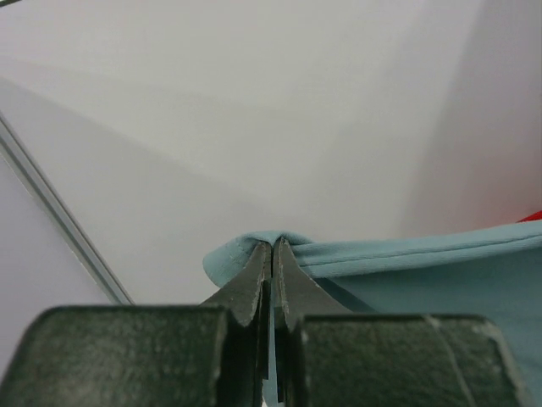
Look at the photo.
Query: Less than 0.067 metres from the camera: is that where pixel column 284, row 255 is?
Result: no
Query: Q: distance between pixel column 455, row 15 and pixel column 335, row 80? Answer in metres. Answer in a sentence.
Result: The distance of pixel column 455, row 15 from pixel column 335, row 80 is about 0.314 metres.
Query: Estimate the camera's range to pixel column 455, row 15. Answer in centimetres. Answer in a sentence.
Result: The z-distance from the camera to pixel column 455, row 15 is 74.1 centimetres.
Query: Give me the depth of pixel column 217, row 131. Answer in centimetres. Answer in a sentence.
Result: The camera sees pixel column 217, row 131 at a depth of 70.2 centimetres.
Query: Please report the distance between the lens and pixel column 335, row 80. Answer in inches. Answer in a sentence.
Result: Pixel column 335, row 80 sits 28.6 inches from the camera.
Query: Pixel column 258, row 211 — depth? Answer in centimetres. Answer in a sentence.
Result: Measured from the camera, pixel column 258, row 211 is 78.8 centimetres away.
